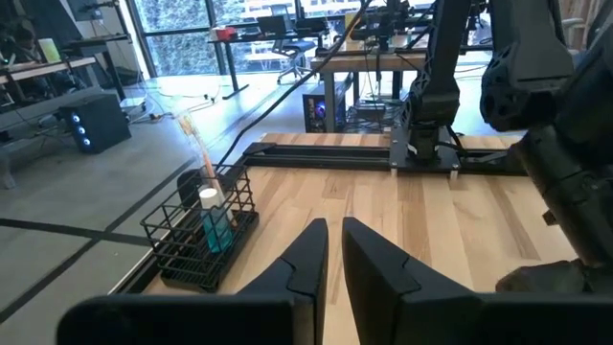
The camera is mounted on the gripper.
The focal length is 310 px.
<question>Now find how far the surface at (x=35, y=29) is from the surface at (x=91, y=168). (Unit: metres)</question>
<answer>Best guess: 1.712 metres.</answer>
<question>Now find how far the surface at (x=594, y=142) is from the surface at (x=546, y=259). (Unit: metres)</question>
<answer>Best guess: 0.217 metres.</answer>
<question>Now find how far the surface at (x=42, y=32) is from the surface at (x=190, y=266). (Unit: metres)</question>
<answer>Best guess: 4.219 metres.</answer>
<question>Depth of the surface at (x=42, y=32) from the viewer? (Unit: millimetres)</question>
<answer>I'd say 3245 millimetres.</answer>
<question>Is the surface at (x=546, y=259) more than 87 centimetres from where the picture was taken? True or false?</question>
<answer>False.</answer>
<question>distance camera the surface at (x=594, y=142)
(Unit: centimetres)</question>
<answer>Estimated at 22.1 centimetres.</answer>
